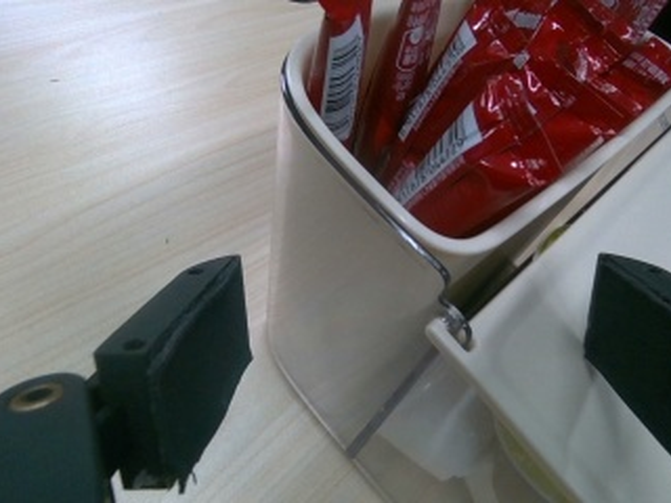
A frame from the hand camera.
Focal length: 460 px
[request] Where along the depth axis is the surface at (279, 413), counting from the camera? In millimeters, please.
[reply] Close to 194 millimeters.
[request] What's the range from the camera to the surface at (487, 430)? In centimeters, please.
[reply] That's 13.5 centimeters.
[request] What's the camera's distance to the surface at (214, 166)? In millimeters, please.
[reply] The camera is 269 millimeters from the surface at (214, 166).
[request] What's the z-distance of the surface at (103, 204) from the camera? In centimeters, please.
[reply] The depth is 24.0 centimeters.
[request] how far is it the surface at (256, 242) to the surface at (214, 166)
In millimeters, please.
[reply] My estimate is 58 millimeters.
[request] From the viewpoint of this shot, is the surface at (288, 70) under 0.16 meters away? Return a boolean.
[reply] true
